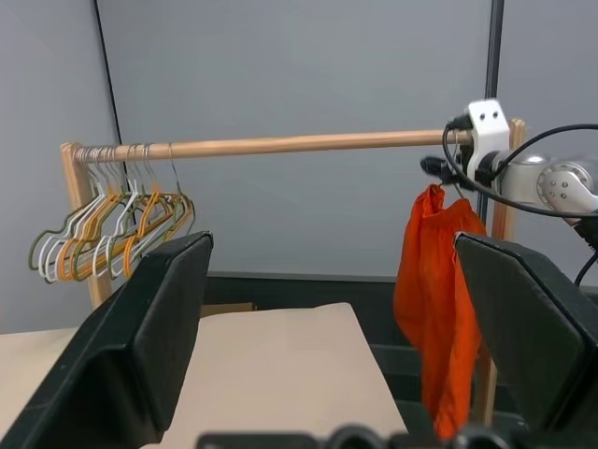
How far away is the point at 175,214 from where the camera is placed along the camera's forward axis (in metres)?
0.77

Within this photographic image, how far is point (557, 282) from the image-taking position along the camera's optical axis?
0.07 metres

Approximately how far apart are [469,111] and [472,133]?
0.089 ft

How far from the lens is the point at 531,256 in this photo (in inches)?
3.03

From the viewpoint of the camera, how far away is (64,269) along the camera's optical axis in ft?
1.84

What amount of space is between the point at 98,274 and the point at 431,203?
0.54 m

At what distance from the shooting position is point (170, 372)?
0.07 meters

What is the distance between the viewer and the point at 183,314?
3.15 inches

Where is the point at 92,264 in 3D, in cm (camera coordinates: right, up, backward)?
(-30.8, -5.9, -55.2)

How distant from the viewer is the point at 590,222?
34.1 cm

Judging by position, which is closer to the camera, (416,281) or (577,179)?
(577,179)

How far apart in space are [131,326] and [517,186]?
0.43m

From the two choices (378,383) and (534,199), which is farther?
(378,383)

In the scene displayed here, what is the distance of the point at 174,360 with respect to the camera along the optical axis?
75 mm

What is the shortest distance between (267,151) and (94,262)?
1.100 feet

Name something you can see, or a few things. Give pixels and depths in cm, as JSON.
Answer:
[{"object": "wooden rod", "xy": [281, 146], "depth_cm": 65.2}]

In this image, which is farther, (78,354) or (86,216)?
(86,216)

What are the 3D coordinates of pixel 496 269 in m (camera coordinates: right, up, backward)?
(0.047, -0.010, -0.085)
